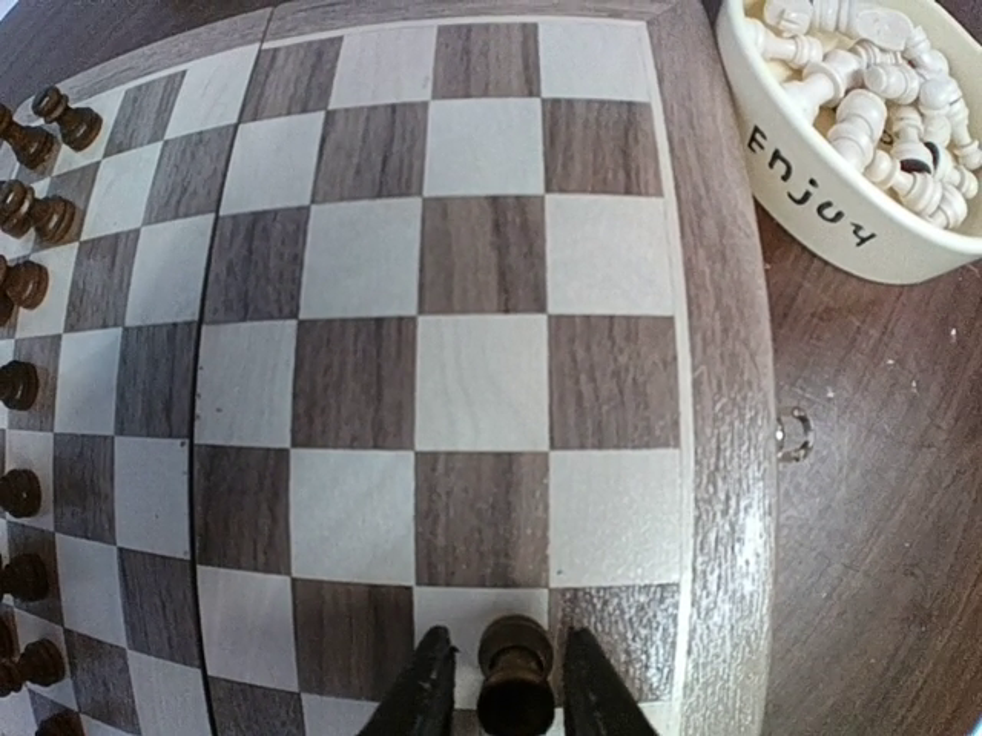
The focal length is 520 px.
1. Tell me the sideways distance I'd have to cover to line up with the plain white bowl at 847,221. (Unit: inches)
4 right
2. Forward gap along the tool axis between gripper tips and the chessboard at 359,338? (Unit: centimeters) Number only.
5
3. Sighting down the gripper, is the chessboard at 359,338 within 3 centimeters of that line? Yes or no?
no
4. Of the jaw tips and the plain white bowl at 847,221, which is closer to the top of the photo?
the plain white bowl at 847,221
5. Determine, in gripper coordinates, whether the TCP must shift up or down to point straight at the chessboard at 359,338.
up
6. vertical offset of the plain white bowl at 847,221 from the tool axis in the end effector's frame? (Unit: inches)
3 up
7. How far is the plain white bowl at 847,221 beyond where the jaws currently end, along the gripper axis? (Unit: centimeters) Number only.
6
